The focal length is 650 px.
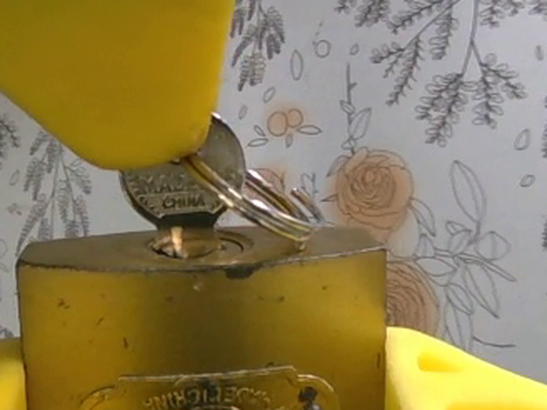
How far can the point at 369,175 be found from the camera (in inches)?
9.11

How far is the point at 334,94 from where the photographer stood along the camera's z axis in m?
0.237

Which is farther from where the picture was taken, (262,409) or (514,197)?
(514,197)

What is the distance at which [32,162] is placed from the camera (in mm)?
274

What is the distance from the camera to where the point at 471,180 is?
0.727ft

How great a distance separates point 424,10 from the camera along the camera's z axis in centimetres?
23.0

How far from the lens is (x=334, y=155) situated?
23.5cm

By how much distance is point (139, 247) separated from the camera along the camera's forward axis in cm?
8.7

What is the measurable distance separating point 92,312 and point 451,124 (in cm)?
17.2

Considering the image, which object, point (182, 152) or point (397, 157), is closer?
point (182, 152)

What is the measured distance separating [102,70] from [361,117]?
17.8 cm

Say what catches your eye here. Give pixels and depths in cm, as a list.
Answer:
- brass-gold padlock [202,399]: 8.0 cm

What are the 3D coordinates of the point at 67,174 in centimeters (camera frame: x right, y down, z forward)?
(-8.7, -1.3, 26.8)

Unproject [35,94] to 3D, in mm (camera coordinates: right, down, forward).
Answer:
(-24, -11, 64)

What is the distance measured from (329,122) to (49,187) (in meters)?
0.123

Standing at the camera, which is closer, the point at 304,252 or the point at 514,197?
the point at 304,252

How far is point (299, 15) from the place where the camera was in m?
0.243
